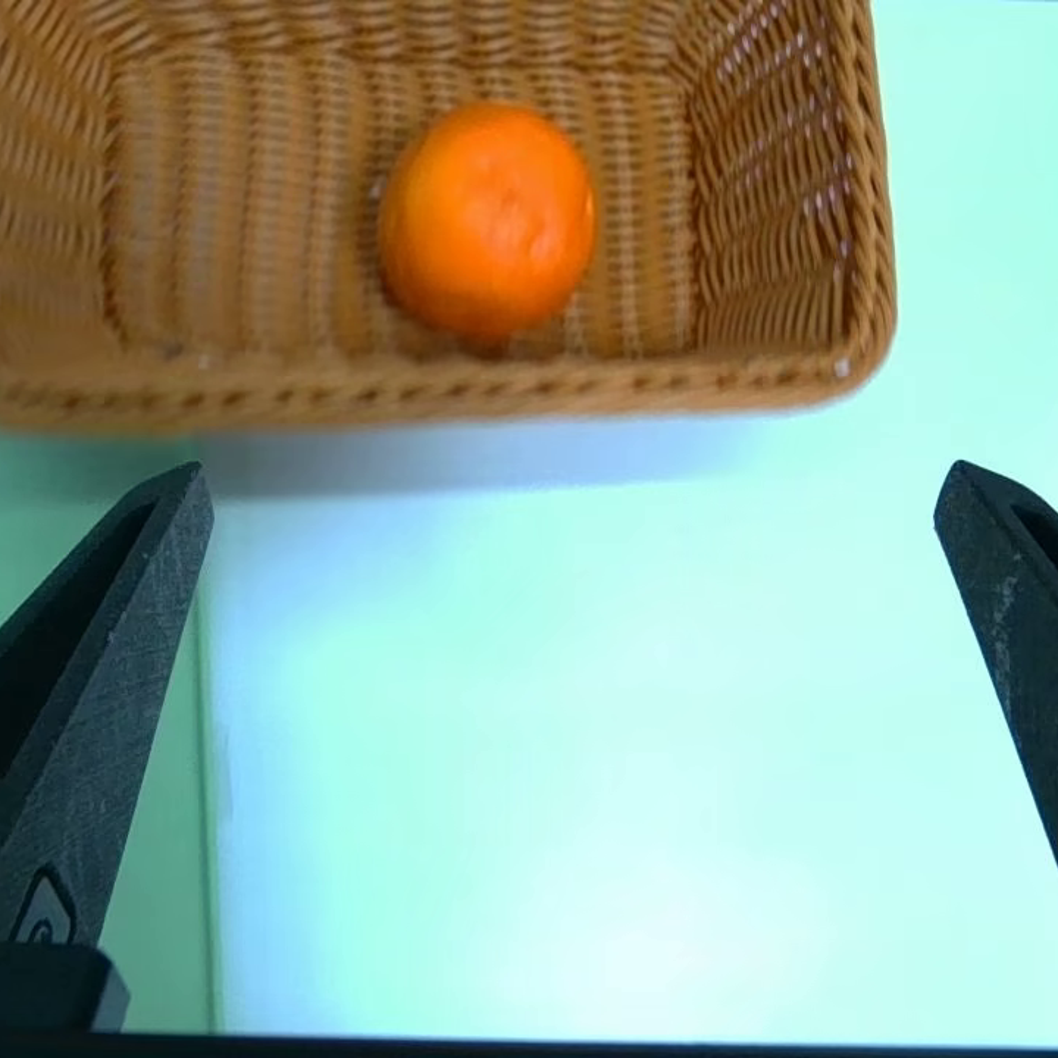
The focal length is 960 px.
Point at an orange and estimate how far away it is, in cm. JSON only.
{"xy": [490, 210], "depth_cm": 28.6}
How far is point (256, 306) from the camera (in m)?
0.347
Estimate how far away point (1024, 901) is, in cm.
36.2
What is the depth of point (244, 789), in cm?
33.7
